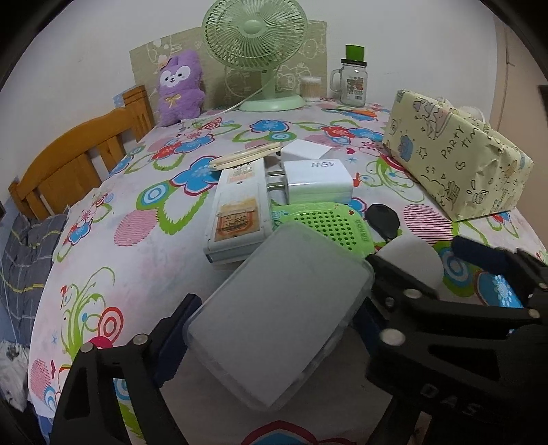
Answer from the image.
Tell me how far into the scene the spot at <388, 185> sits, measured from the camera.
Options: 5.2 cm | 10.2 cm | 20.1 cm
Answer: 20.1 cm
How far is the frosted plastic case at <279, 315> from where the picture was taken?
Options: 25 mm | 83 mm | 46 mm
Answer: 83 mm
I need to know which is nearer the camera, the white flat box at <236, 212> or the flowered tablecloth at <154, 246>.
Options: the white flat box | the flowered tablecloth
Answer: the white flat box
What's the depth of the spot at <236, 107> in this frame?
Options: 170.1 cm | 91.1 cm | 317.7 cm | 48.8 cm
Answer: 48.8 cm
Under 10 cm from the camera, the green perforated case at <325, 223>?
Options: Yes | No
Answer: No
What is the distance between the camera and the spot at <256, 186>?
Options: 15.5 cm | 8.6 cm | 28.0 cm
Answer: 15.5 cm
